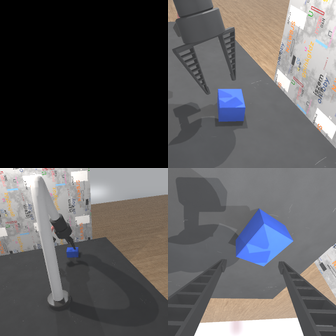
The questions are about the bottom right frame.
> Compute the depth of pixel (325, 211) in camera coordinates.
16.6 centimetres.
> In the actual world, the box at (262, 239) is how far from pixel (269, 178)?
7.0 centimetres.
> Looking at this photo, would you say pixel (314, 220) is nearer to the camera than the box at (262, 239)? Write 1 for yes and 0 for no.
0
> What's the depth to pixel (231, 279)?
27.6 centimetres.
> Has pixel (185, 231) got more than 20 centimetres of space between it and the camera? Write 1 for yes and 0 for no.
0
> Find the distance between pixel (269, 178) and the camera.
12.6 centimetres.
